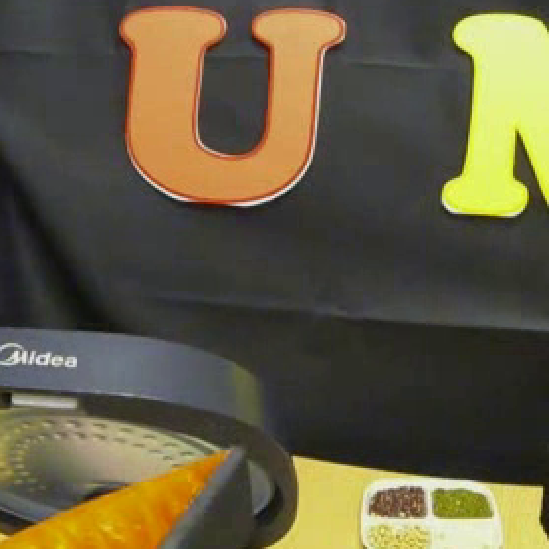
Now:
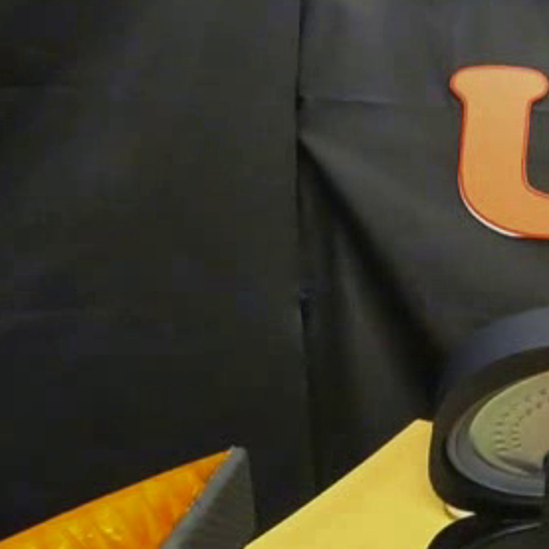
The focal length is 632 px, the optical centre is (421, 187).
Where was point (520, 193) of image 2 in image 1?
[191, 152]
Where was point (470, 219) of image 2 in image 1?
[139, 182]
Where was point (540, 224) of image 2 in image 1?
[214, 188]
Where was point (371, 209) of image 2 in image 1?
[39, 175]
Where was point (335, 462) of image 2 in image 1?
hidden
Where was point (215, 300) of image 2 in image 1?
out of view
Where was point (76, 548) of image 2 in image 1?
on the gripper
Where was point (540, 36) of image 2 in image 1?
out of view
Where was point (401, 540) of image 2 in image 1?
out of view
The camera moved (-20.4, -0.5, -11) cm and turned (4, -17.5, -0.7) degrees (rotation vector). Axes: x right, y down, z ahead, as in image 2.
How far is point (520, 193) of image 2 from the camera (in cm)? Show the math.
In image 1: (191, 152)
Lens distortion: too large to triangulate
Estimated depth ≈ 97.1 cm
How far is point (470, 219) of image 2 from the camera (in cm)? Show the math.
In image 1: (139, 182)
Lens distortion: too large to triangulate
Estimated depth ≈ 99.6 cm
